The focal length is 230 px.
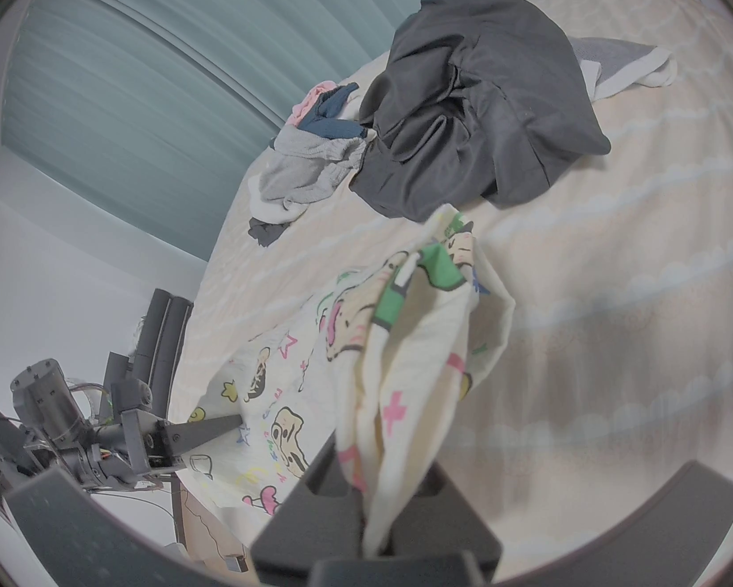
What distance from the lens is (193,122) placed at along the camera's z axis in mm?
987

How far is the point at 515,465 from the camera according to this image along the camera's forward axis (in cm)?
10.7

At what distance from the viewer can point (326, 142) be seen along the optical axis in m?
0.343

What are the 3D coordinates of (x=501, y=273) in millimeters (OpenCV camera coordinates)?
(104, -15, 160)

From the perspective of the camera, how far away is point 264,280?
40.2 cm

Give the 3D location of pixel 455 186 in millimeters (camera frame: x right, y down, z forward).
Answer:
(76, -91, 177)

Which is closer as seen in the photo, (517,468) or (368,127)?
(517,468)

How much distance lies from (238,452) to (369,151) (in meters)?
0.428

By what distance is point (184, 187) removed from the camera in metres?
1.364

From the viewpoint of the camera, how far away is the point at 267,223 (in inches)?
17.95

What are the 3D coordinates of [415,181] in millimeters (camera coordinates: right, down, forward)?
(49, -110, 211)

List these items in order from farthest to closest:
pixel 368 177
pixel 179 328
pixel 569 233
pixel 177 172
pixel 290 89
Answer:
pixel 179 328 → pixel 177 172 → pixel 290 89 → pixel 368 177 → pixel 569 233

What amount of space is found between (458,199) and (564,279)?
107 millimetres

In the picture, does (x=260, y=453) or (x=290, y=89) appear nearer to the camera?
(x=260, y=453)

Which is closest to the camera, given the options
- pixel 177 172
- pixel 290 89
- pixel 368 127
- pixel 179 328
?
pixel 368 127

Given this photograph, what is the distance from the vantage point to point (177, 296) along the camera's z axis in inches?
69.14

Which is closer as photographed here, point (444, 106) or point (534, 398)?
point (534, 398)

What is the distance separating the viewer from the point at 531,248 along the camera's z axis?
15.1 centimetres

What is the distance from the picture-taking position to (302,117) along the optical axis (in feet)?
1.272

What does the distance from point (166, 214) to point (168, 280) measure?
23.82 inches

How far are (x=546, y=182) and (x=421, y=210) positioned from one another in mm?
114

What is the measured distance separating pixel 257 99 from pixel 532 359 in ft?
5.132
